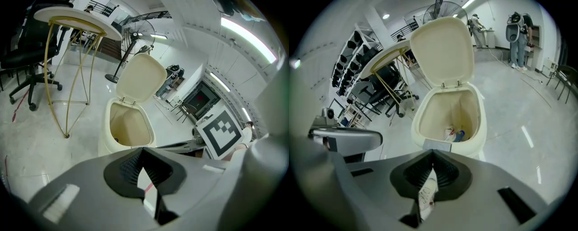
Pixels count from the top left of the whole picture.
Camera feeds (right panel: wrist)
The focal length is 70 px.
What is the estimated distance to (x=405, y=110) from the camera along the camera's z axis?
3.397 feet

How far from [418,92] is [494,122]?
1260 millimetres

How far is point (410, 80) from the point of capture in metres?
1.681

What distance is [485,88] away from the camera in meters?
0.742

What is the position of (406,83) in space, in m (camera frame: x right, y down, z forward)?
(-0.784, -0.924, 1.690)

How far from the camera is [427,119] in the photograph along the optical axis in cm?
26.9

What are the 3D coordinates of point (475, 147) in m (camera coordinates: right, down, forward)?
(0.089, 0.067, 0.127)

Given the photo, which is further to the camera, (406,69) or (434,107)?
(406,69)

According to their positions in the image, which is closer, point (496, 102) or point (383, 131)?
point (496, 102)

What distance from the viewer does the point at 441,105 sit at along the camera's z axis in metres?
0.331

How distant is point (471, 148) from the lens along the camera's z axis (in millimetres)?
127

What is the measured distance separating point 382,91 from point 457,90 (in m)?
0.859

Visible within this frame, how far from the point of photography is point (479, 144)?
0.128 m

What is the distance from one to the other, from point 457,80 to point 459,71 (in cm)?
3.3

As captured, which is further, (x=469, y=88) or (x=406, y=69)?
(x=406, y=69)

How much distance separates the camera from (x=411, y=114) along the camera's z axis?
0.916 metres

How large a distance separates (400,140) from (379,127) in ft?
2.226
